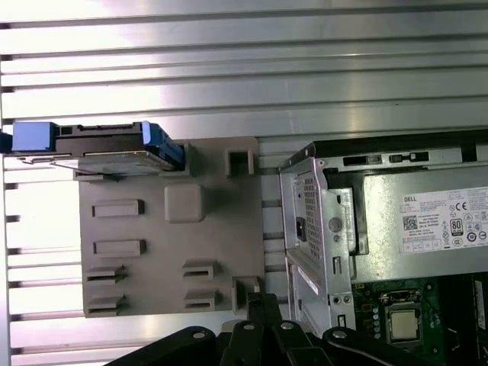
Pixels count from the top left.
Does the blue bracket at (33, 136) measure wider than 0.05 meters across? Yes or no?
no
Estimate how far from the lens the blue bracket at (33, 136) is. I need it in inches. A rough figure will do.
about 8 inches
